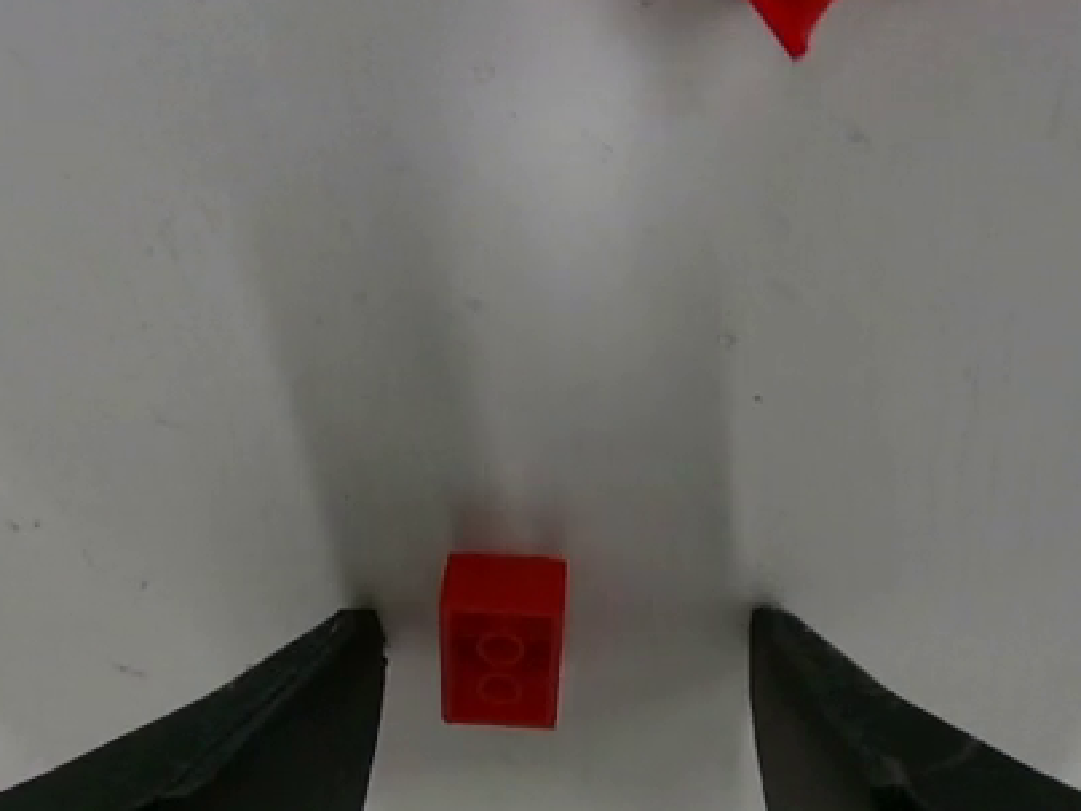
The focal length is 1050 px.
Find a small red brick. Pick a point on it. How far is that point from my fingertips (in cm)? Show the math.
Where the fingertips would meet: at (557, 635), depth ≈ 14.9 cm
Small red brick: at (504, 641), depth ≈ 13.9 cm
Ahead = object depth - fingertip depth = 13.9 - 14.9 = -1.0 cm
Right of the fingertips ≈ -0.7 cm
Down from the fingertips ≈ 0.0 cm
Total distance = sqrt(ahead^2 + right^2 + down^2) = sqrt((-1.0)^2 + (-0.7)^2 + 0.0^2) = 1.2 cm
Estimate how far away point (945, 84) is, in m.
0.10
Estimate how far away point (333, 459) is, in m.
0.13
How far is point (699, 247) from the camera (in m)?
0.11
